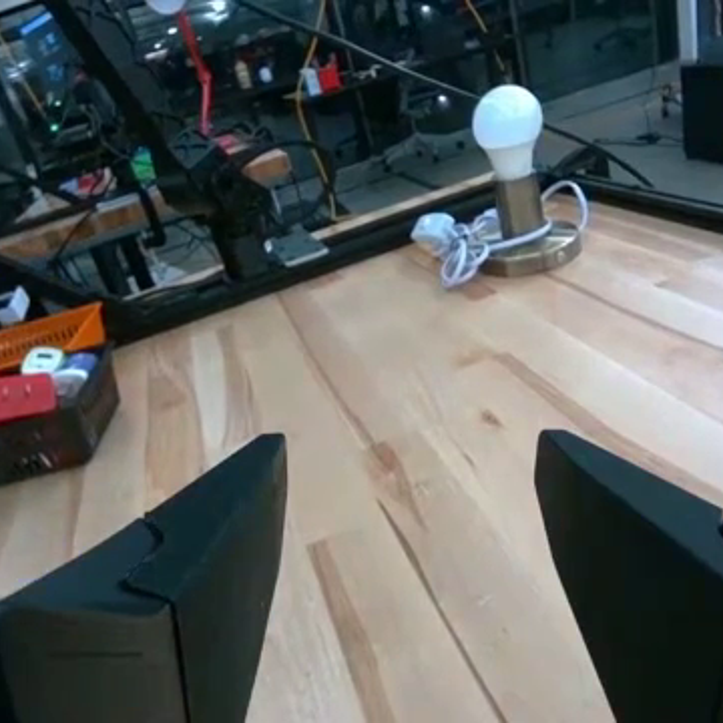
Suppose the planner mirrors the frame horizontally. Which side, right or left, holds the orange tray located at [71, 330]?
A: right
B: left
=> A
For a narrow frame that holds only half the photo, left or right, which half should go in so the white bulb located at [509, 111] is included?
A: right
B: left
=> A
